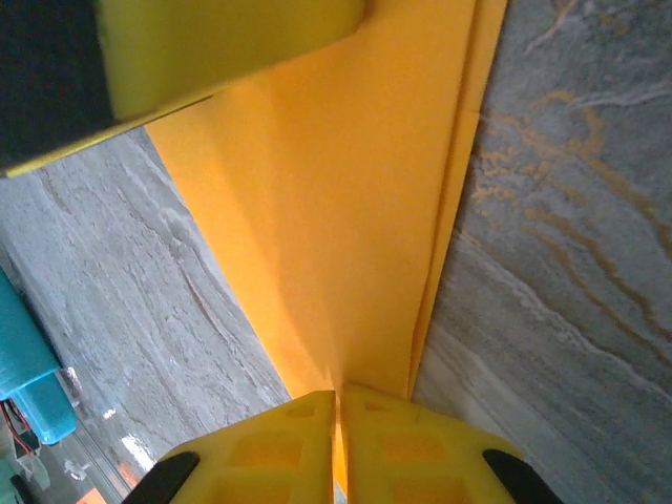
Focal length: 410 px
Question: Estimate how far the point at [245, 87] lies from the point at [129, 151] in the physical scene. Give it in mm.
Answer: 58 mm

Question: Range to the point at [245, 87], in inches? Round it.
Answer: 3 in

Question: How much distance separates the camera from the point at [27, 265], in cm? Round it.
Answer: 22 cm

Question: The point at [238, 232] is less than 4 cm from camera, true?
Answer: no

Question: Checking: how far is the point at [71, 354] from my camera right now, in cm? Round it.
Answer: 23 cm

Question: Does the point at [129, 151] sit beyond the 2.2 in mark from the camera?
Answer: yes

